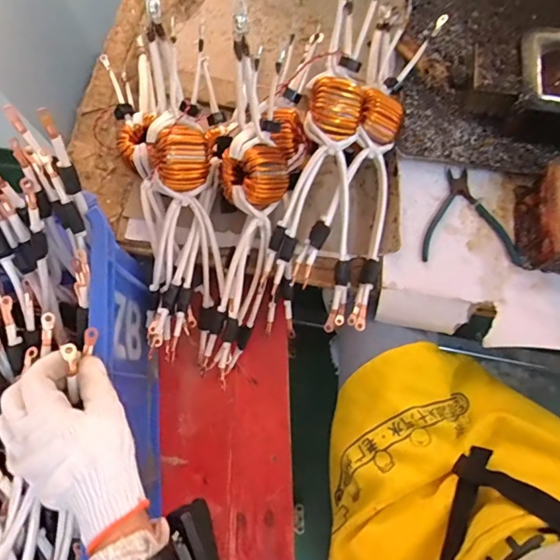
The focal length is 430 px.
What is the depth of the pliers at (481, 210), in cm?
58.5
